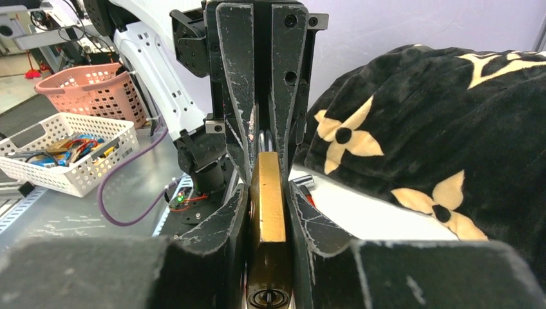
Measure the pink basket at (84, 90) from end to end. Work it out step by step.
Actual span: about 29.0 cm
Edges: (45, 78), (138, 97)
Span in the image = sqrt((138 - 45)^2 + (97 - 78)^2) = 95 px
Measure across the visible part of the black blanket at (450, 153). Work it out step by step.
Actual span: about 26.4 cm
Edges: (421, 211), (502, 52)
Span in the image = sqrt((502 - 421)^2 + (211 - 52)^2) = 178 px
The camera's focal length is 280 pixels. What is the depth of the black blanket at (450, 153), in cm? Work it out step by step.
Distance = focal length * actual span / span in the image = 280 * 26.4 / 178 = 41.5 cm
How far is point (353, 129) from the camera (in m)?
0.487
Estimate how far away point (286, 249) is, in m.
0.088
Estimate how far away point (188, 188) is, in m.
0.592
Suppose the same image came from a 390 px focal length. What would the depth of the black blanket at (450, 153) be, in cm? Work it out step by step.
Distance = focal length * actual span / span in the image = 390 * 26.4 / 178 = 57.8 cm
